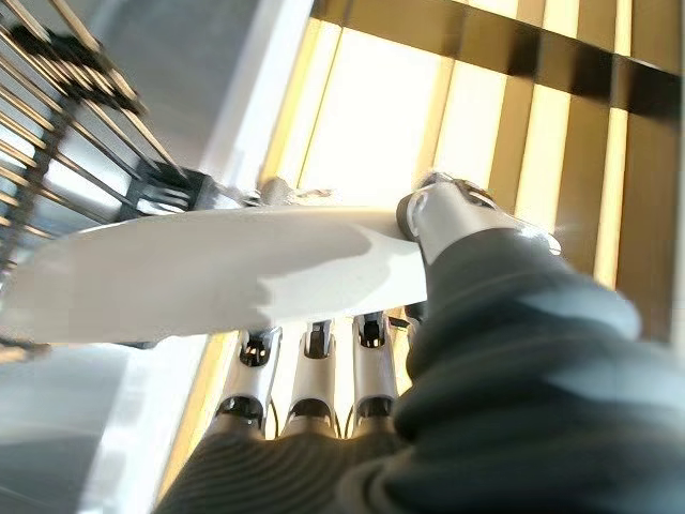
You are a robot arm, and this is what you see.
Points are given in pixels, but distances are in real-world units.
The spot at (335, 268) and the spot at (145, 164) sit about 35.1 cm from each other.
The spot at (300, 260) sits 10.3 cm from the camera.
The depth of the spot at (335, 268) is 10.3 cm.
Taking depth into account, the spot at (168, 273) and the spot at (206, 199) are 31.3 cm apart.
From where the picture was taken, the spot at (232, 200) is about 43.6 cm away.
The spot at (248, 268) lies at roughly 10.2 cm from the camera.
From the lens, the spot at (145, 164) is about 35.9 cm away.
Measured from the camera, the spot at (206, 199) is 38.7 cm away.
